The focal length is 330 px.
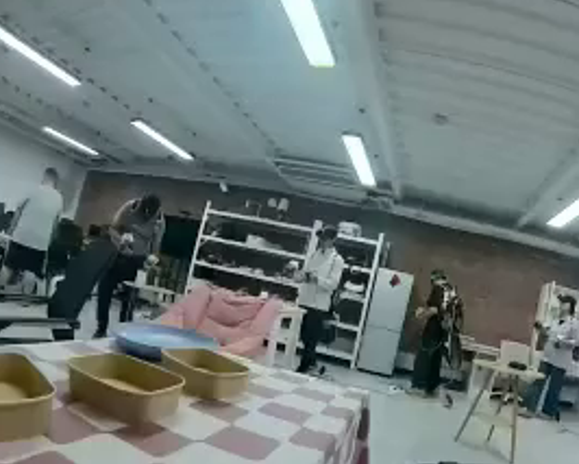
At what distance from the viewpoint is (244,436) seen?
418mm

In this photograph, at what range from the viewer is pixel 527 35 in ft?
5.586

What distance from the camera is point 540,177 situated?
10.209ft

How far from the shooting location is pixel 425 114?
307.4cm

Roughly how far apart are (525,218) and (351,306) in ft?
9.547

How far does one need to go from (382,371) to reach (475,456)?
8.045 ft

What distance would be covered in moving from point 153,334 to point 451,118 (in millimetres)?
3117

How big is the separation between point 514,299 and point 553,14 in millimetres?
4007

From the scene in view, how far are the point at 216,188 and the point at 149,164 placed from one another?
61.23 inches

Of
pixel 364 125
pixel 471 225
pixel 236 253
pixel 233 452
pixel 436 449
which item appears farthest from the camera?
pixel 236 253

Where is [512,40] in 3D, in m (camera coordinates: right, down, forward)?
(1.335, -1.406, 1.803)

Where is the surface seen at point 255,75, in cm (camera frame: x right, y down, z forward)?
(-40.9, -158.1, 350.5)

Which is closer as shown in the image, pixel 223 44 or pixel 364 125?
pixel 223 44

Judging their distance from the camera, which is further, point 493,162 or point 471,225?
point 471,225

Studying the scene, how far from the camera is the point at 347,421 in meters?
0.521

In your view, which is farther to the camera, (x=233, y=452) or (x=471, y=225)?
(x=471, y=225)

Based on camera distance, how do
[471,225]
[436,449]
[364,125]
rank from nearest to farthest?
1. [436,449]
2. [364,125]
3. [471,225]

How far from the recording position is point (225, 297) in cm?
232.0

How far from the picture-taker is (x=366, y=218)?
5.197m

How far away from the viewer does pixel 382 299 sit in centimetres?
454.6

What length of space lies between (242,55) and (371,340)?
375.6 cm

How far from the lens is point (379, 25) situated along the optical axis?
226.9 centimetres

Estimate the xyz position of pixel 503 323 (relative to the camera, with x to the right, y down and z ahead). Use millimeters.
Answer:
(3101, 1297, 3998)
